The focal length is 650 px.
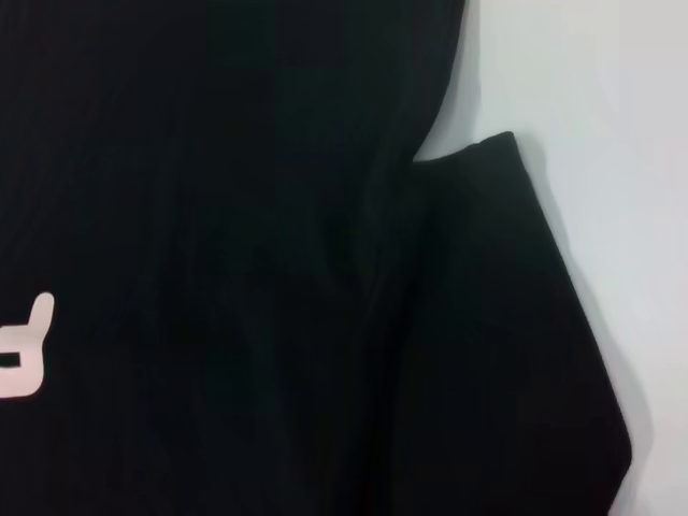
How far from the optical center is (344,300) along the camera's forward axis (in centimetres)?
23.7

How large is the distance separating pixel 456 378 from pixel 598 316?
0.049m

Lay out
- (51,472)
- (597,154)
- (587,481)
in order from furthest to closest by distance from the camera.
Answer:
1. (51,472)
2. (597,154)
3. (587,481)

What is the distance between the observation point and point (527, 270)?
0.707ft

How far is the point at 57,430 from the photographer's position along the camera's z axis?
0.271m

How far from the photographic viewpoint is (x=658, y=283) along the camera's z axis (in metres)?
0.200

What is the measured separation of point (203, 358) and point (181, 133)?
0.105 m

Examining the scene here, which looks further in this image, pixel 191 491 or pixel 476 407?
pixel 191 491

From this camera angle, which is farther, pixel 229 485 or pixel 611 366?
pixel 229 485

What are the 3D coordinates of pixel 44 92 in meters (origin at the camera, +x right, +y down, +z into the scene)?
(-0.158, -0.086, 0.339)

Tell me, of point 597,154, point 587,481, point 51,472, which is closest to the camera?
point 587,481

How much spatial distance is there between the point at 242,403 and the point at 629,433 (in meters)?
0.131

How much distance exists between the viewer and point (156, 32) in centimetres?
32.0

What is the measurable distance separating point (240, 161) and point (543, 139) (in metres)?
0.124

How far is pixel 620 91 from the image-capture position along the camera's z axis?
0.223 meters

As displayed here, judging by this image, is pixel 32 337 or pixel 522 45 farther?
pixel 32 337

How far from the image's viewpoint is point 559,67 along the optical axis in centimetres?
23.4

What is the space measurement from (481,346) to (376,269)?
0.046 meters

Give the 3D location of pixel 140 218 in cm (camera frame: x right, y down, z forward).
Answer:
(-9.3, -1.8, 28.8)

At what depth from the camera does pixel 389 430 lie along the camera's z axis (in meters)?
0.217

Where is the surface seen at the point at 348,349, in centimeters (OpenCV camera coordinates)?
(-0.1, 3.2, 23.0)

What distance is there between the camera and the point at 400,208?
0.238 meters

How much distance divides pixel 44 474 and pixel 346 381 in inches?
5.41
